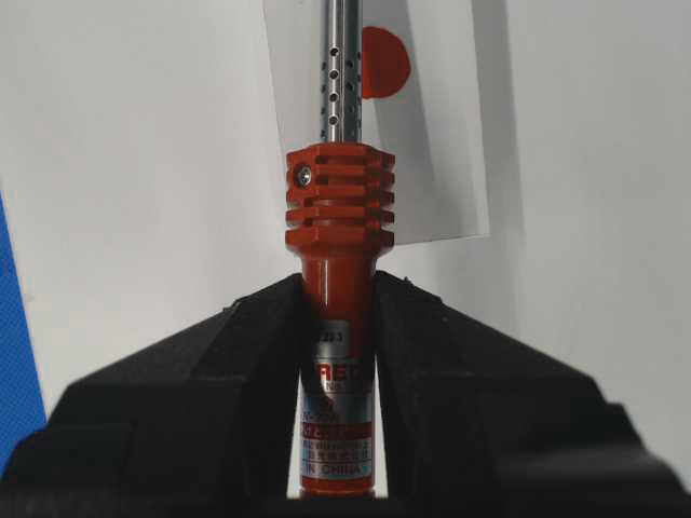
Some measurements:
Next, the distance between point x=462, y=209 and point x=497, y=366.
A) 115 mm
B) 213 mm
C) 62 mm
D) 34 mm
A) 115 mm

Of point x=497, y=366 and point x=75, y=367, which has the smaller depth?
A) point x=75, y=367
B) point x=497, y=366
B) point x=497, y=366

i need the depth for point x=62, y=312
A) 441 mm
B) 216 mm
B) 216 mm

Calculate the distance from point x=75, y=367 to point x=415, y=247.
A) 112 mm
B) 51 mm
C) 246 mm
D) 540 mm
A) 112 mm

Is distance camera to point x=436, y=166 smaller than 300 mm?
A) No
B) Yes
B) Yes

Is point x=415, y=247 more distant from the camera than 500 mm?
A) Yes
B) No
B) No

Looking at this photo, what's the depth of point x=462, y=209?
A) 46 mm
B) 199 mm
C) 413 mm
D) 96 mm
B) 199 mm

